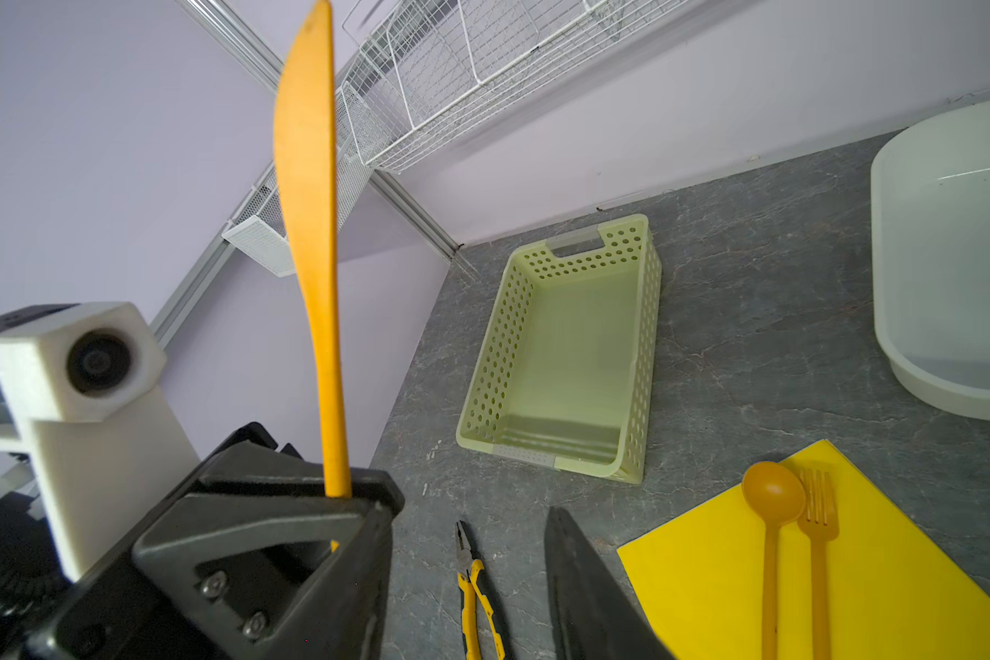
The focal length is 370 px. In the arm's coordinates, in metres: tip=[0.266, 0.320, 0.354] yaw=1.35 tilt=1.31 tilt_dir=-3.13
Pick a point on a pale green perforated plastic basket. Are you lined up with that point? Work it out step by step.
Pale green perforated plastic basket: at (644, 342)
Spot straight below the gripper: (753, 633)
Offset right in the image ≈ 0.014 m (measured parallel to the ground, though from here the point appears left of the landing spot)
Offset up in the image ≈ 0.231 m
Image right, in the arm's axes = (cos(yaw), sin(yaw)) = (cos(1.35), sin(1.35)) = (0.219, 0.976)
Image up, in the arm's axes = (-sin(yaw), cos(yaw)) = (-0.976, 0.219)
Move = offset right · image right + offset up · image up = 0.014 · (0.219, 0.976) + 0.231 · (-0.976, 0.219) = (-0.222, 0.064) m
Target = tip + move = (0.266, 0.320) + (-0.222, 0.064) = (0.044, 0.384) m
Distance to move = √((-0.222)² + 0.064²) = 0.231 m
Lined up (within 0.02 m)? 0.231 ≥ 0.02, so no
